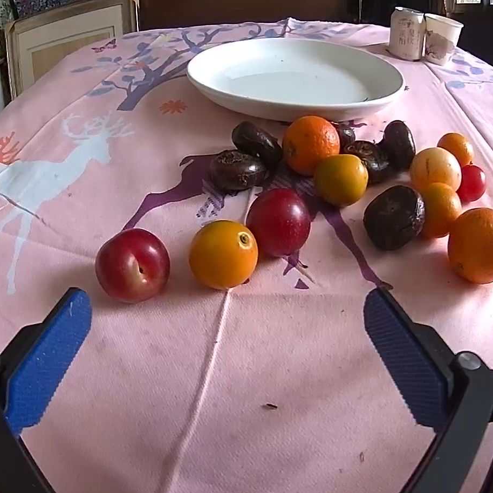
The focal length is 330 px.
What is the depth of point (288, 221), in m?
0.180
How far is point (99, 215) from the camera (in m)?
0.235
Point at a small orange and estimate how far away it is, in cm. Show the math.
Location: (310, 139)
Edges: (286, 162), (332, 124)
Size in pixels = sqrt((332 - 286)**2 + (162 - 124)**2) = 60 px
Real size ~ 4.5 cm
Distance from the camera = focal length * real size / size in pixels = 330 * 4.5 / 60 = 24.8 cm
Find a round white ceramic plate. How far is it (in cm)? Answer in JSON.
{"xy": [265, 78], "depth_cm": 39.8}
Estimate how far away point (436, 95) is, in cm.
36.8
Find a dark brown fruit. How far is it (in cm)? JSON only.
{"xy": [394, 217], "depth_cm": 18.2}
